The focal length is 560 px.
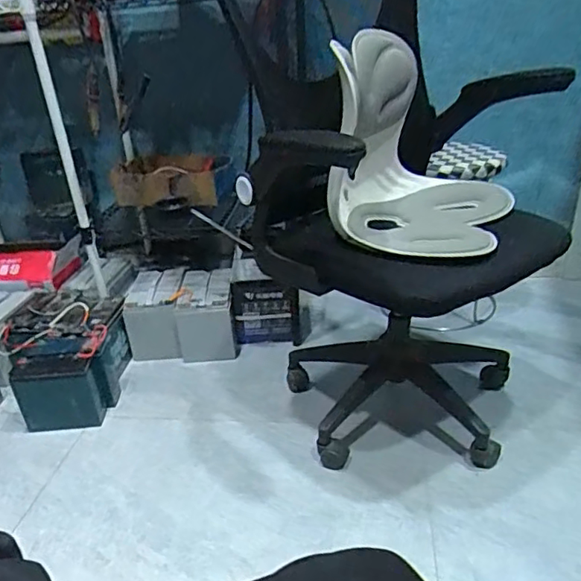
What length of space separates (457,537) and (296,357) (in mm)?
604

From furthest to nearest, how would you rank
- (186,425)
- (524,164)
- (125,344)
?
(524,164), (125,344), (186,425)

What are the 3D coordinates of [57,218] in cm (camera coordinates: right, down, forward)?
(-74.7, -21.8, 181.4)

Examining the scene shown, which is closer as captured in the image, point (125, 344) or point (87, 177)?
point (125, 344)

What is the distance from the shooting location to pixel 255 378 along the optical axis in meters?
1.437

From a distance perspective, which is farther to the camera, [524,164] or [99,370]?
[524,164]

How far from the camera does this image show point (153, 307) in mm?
1595

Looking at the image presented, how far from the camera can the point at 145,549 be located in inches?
37.58

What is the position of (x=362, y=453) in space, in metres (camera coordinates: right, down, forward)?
(0.153, 0.352, 1.151)

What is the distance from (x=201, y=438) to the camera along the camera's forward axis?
126.0 centimetres

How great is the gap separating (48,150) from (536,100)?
1425 millimetres

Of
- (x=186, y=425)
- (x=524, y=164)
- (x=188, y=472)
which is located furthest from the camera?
(x=524, y=164)

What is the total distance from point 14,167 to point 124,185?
438mm

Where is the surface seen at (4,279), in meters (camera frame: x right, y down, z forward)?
(-0.877, -0.025, 1.698)

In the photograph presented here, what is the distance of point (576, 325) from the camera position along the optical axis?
5.234 feet

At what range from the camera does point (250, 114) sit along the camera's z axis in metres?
1.718

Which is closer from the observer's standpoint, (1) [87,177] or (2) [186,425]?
(2) [186,425]

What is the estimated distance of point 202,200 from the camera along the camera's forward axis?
1.608 metres

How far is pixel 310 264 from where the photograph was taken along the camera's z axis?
1062 mm

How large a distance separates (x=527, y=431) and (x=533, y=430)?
0.042ft

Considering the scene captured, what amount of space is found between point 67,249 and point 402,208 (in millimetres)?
1022

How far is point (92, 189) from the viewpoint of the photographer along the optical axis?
191.3cm

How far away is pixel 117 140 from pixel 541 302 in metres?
1.382
